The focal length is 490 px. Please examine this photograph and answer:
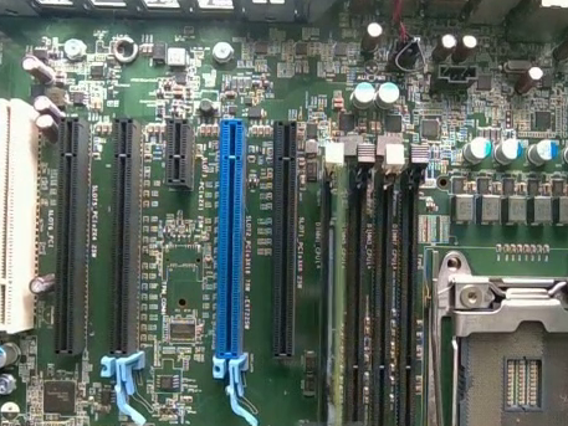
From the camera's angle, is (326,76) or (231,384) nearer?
(231,384)

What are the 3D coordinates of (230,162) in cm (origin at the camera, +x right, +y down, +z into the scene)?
(-2.0, -1.9, 18.9)

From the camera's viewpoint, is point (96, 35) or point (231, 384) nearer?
point (231, 384)

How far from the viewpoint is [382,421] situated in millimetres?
184

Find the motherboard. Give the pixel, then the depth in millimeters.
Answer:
(164, 60), 202 millimeters

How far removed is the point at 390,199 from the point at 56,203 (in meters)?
0.132

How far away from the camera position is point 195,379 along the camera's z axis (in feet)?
0.624

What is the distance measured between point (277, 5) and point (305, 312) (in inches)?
4.64

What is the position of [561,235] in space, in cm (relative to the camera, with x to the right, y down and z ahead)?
(11.2, 0.9, 19.1)

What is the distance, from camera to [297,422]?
187 mm

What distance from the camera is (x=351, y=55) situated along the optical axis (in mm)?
201

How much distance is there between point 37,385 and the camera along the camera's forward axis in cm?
19.2

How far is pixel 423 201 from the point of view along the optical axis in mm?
194

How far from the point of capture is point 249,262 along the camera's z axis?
0.194 m

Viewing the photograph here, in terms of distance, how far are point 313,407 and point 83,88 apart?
0.513 feet

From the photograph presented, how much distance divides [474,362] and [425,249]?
48mm

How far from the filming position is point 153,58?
202 millimetres
